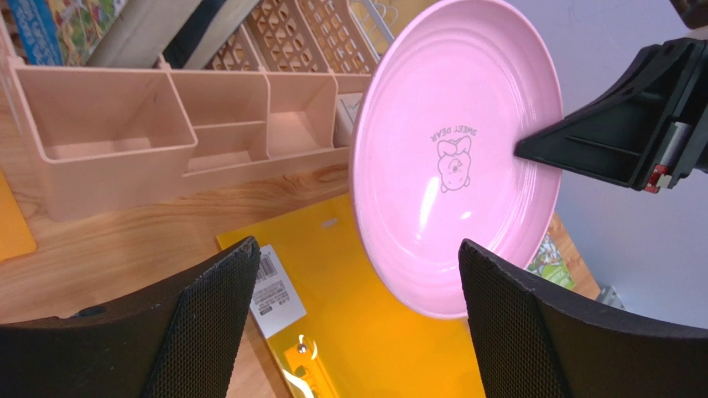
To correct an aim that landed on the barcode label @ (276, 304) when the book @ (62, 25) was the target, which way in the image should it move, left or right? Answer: left
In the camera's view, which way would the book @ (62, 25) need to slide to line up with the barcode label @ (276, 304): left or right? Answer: right
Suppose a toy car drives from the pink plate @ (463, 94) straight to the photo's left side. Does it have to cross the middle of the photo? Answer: yes
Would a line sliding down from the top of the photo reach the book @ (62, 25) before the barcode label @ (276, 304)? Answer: yes
